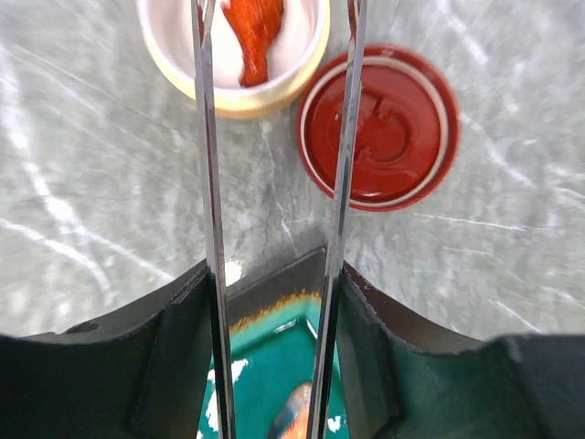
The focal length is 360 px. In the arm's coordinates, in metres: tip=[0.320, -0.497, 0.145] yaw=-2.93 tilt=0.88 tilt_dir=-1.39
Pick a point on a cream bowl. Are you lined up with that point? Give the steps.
Cream bowl: at (295, 34)
Spot straight below the gripper: (280, 244)
Error right in the image ≈ 0.009 m
Error up in the image ≈ 0.143 m
Image right, in the arm's axes = (cos(yaw), sin(yaw)) = (cos(-2.93), sin(-2.93)) = (-0.978, -0.210)
Image up, in the arm's axes = (-sin(yaw), cos(yaw)) = (0.210, -0.978)
Move = error right * image right + error up * image up = 0.009 * (-0.978, -0.210) + 0.143 * (0.210, -0.978) = (0.021, -0.142) m
Target = tip + move = (0.320, -0.497) + (0.021, -0.142) = (0.341, -0.639) m
Length of the move = sqrt(0.021^2 + (-0.142)^2) = 0.144 m
Lined up (within 0.02 m)? 0.144 >= 0.02, so no
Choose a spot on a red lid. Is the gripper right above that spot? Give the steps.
Red lid: at (407, 141)
Spot straight below the gripper: (280, 244)
Error right in the image ≈ 0.093 m
Error up in the image ≈ 0.078 m
Image right, in the arm's axes = (cos(yaw), sin(yaw)) = (cos(-2.93), sin(-2.93)) = (-0.978, -0.210)
Image up, in the arm's axes = (-sin(yaw), cos(yaw)) = (0.210, -0.978)
Move = error right * image right + error up * image up = 0.093 * (-0.978, -0.210) + 0.078 * (0.210, -0.978) = (-0.075, -0.096) m
Target = tip + move = (0.320, -0.497) + (-0.075, -0.096) = (0.245, -0.593) m
Length of the move = sqrt((-0.075)^2 + (-0.096)^2) = 0.122 m
Lined up (within 0.02 m)? 0.122 >= 0.02, so no
